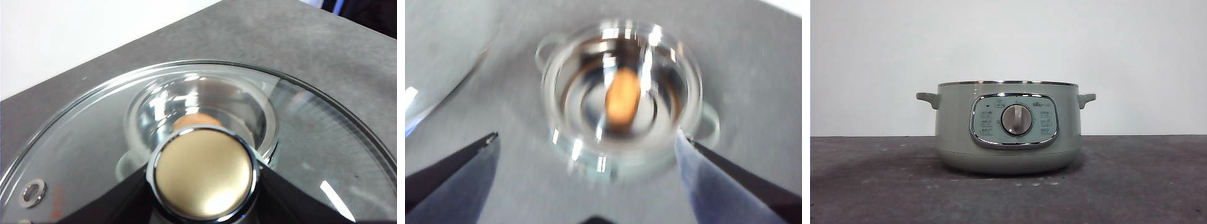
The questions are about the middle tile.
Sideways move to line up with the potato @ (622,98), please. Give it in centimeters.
4.7 centimeters to the right to line up with the potato @ (622,98).
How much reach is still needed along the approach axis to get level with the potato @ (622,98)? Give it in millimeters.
I'd say 323 millimeters.
